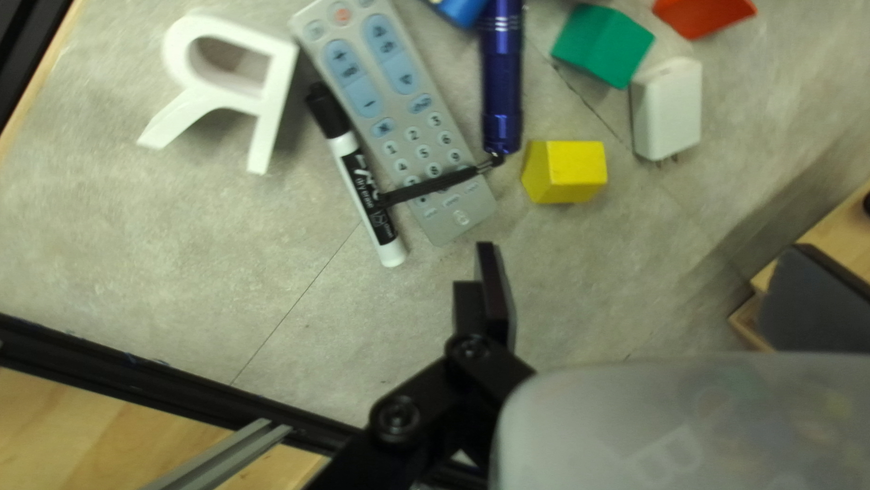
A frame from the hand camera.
- In this image, is the yellow block narrower than 0.9 inches?
- nope
- What distance separates the remote from the camera? (in inches)
- roughly 9.4 inches
